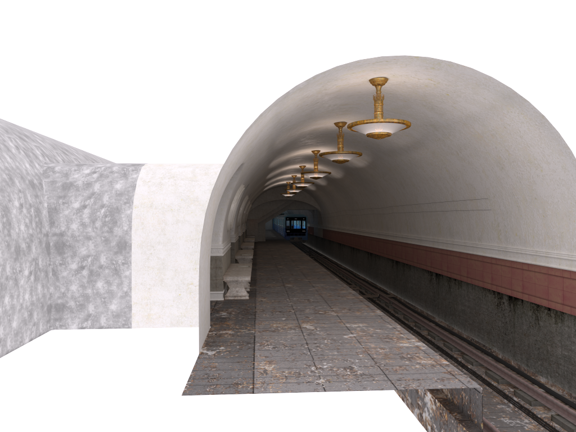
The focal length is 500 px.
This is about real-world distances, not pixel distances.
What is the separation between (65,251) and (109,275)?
0.82 metres

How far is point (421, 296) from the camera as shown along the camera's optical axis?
15.0 meters

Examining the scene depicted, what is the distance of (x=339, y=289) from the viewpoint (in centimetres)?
1240

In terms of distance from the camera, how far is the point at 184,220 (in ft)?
27.2

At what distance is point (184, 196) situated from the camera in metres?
8.43

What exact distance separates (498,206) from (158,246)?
6.44m

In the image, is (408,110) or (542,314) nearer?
(542,314)

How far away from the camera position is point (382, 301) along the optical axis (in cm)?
1641

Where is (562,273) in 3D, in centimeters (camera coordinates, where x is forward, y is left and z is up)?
(789, -435, -90)

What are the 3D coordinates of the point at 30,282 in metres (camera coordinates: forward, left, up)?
(7.36, 3.80, -0.98)

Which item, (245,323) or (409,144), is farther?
(409,144)

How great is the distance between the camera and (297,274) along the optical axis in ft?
51.6

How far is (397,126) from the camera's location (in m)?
7.70

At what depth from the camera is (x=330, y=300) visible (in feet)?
35.7

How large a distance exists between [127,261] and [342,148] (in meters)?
5.64

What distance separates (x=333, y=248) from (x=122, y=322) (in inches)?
968

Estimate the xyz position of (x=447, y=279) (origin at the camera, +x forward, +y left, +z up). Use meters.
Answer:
(12.94, -4.14, -1.64)

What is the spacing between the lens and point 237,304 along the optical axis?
10.5m

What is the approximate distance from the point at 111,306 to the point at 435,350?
22.8 ft

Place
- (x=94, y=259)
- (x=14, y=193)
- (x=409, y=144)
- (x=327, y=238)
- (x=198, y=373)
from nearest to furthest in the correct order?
(x=198, y=373)
(x=14, y=193)
(x=94, y=259)
(x=409, y=144)
(x=327, y=238)

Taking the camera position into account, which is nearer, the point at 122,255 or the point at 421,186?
the point at 122,255

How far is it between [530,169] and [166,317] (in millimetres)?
6438

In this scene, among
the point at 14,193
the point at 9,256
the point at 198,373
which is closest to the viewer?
the point at 198,373
